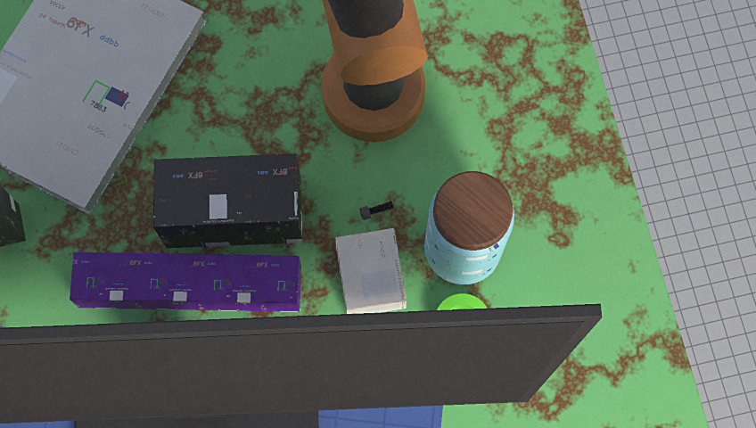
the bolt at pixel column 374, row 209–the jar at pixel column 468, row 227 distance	0.16 m
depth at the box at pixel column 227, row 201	1.12 m
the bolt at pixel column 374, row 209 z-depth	1.18 m
